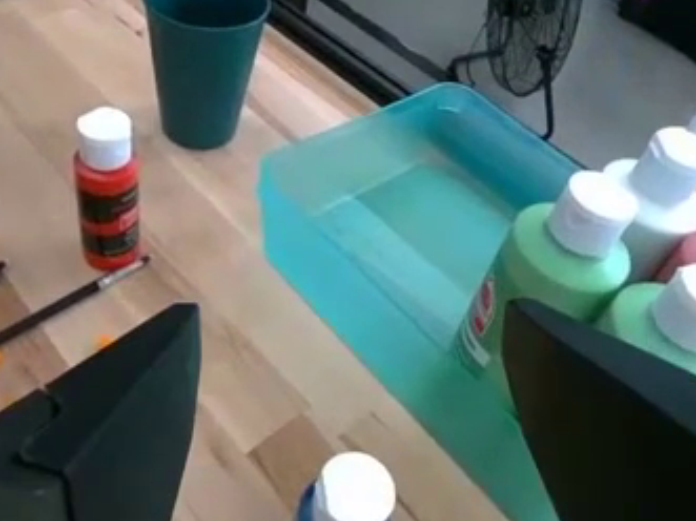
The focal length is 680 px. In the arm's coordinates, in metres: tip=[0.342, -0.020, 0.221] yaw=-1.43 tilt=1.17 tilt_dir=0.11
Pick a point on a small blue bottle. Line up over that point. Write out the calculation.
Small blue bottle: pixel (348, 513)
Spot straight below the gripper: below the picture
Error right in the picture ≈ 0.017 m
Error up in the picture ≈ 0.027 m
Picture right, in the arm's axes = (cos(yaw), sin(yaw)) = (cos(-1.43), sin(-1.43)) = (0.140, -0.990)
Picture up, in the arm's axes = (-sin(yaw), cos(yaw)) = (0.990, 0.140)
Move = error right × picture right + error up × picture up = 0.017 × (0.140, -0.990) + 0.027 × (0.990, 0.140) = (0.029, -0.013) m
New position = tip + move = (0.342, -0.020) + (0.029, -0.013) = (0.371, -0.033) m
Distance to move = √(0.029² + (-0.013)²) = 0.032 m
Lined up before the move (within 0.02 m)? 0.032 ≥ 0.02, so no
